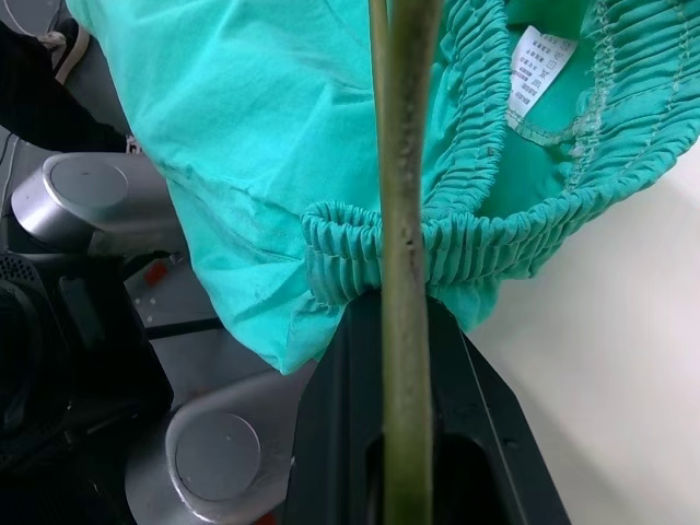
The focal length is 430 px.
Which is farther out, pixel column 559, row 100 or pixel column 84, row 343? Return JSON.
Answer: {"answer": "pixel column 84, row 343"}
Tell me the distance between the camera and pixel column 556, row 74. (in metres) Return JSON.
Answer: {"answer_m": 0.13}
i need the depth for pixel column 323, row 28
(in metres) Return JSON.
Answer: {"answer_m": 0.14}
